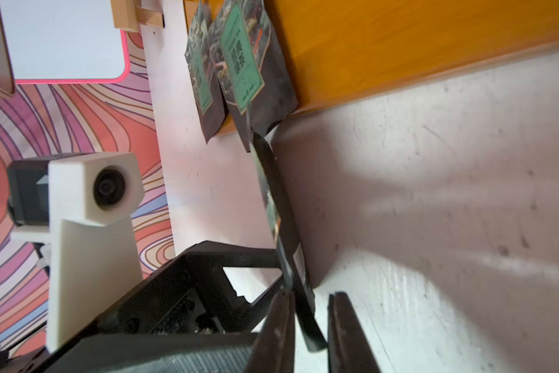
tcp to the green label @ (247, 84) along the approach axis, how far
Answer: Approximately 4 inches.
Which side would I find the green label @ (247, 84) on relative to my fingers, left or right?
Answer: Left for the green label @ (247, 84).
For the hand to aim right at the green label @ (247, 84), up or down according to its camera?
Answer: It's up.
